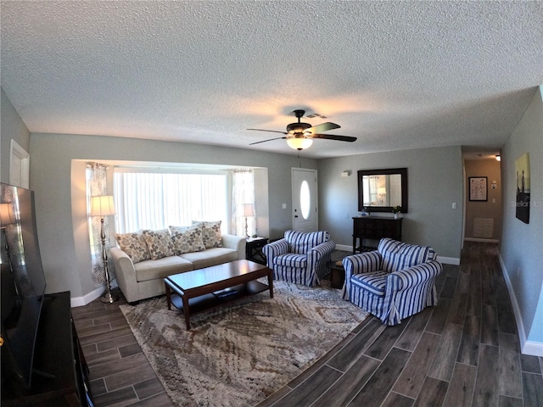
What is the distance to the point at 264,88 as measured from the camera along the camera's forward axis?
7.13 feet

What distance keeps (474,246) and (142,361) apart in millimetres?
7652

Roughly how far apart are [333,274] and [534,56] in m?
3.23

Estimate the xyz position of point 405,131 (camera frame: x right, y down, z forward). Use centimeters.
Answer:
(193, -104, 391)

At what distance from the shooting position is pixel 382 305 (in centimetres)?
313

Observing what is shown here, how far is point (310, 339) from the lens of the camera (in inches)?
110

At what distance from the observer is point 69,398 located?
1.16 meters

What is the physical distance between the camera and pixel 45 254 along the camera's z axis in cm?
345

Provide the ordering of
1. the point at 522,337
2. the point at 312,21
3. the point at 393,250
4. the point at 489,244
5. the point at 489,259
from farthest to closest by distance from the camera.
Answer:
the point at 489,244
the point at 489,259
the point at 393,250
the point at 522,337
the point at 312,21

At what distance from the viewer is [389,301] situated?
305cm

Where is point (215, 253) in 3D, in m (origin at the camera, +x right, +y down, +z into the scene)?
(-0.95, 0.85, 4.62)

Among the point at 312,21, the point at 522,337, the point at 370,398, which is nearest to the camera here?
the point at 312,21

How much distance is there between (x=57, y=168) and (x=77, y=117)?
1065 mm

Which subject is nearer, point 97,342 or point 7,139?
point 7,139

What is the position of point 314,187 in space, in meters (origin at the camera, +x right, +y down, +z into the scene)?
(1.13, -0.41, 7.13)

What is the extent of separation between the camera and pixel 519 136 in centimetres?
333

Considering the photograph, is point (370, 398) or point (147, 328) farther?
point (147, 328)

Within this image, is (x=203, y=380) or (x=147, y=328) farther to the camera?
(x=147, y=328)

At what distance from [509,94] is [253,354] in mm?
3299

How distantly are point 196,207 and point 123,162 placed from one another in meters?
1.64

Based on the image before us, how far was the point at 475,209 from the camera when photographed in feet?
24.3

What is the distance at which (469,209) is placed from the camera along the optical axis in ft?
24.6

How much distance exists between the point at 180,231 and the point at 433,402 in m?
3.97
